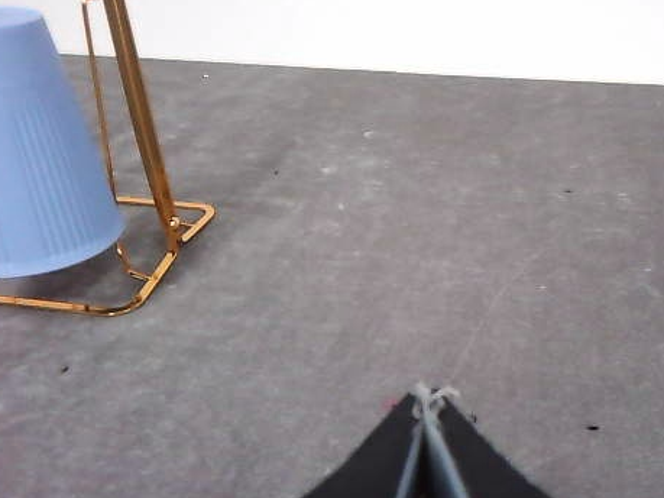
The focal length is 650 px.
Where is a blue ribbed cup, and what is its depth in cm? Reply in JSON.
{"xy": [38, 212], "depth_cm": 29.6}
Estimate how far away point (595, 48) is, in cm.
70.9
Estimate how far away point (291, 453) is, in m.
0.272
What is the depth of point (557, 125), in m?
0.603
